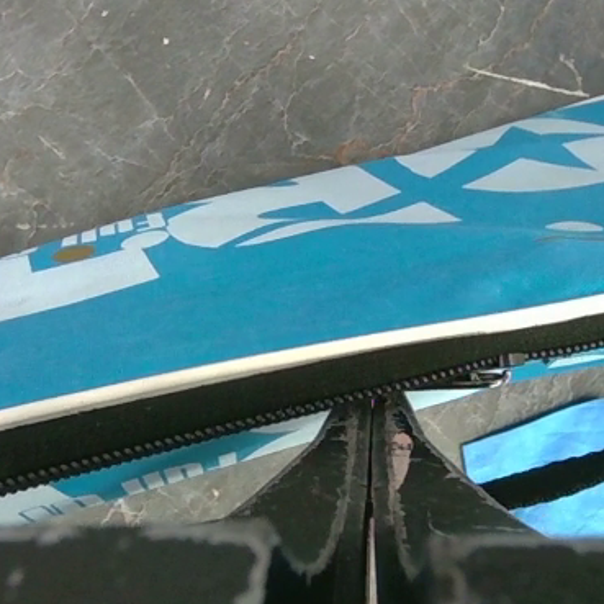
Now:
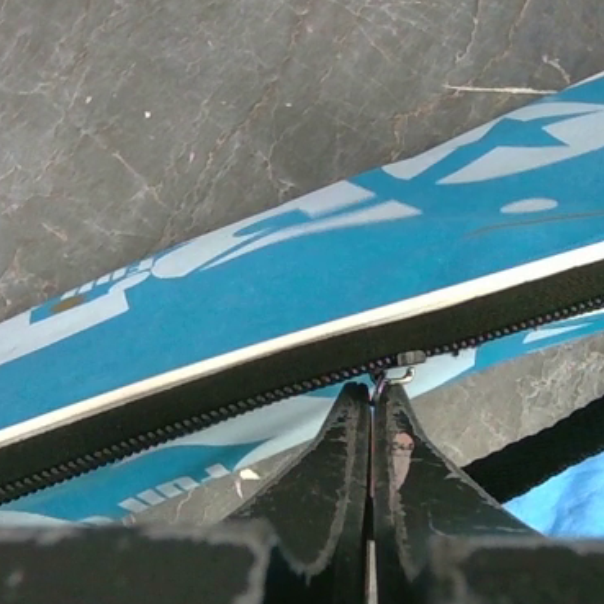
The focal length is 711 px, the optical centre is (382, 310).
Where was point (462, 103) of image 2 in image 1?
[480, 87]
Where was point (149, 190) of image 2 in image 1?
[159, 121]
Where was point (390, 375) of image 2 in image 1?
moved
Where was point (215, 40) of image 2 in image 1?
out of view
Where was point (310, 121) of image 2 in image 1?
[331, 78]
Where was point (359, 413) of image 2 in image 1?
on the gripper
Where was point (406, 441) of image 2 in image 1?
on the gripper
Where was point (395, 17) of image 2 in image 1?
out of view
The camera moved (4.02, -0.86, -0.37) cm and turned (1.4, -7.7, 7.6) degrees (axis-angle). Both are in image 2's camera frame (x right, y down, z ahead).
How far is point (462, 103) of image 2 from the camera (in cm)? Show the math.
In image 1: (480, 87)
Lens distortion: small
Corrected for the turn = (480, 87) rotated by (-1.4, 7.7, -7.6) degrees = (548, 83)
Parallax in x = 548 − 462 = 86 px
Pixels from centre = 548 − 382 = 166 px
Depth = (focal length × move right − pixels from centre × move ahead) / parallax = (711 × 4.02 − 166 × (-0.37)) / 86 = (2858.22 − (-61.42)) / 86 = 2919.64 / 86 = 33.9 cm
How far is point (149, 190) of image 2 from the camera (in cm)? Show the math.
In image 1: (159, 121)
Lens distortion: small
Corrected for the turn = (159, 121) rotated by (-1.4, 7.7, -7.6) degrees = (240, 169)
Parallax in x = 240 − 149 = 91 px
Pixels from centre = 240 − 382 = -142 px
Depth = (focal length × move right − pixels from centre × move ahead) / parallax = (711 × 4.02 − (-142) × (-0.37)) / 91 = (2858.22 − 52.54) / 91 = 2805.68 / 91 = 30.8 cm
